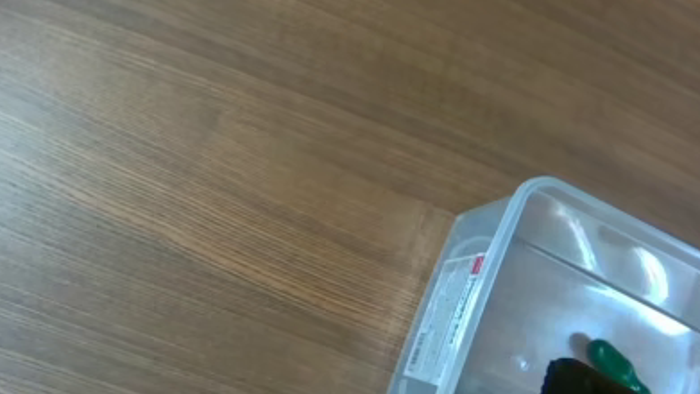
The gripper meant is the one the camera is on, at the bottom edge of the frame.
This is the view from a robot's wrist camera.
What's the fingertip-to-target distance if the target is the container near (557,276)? 396 millimeters
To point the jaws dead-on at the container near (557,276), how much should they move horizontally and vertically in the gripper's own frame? right: 211 millimeters and down: 179 millimeters
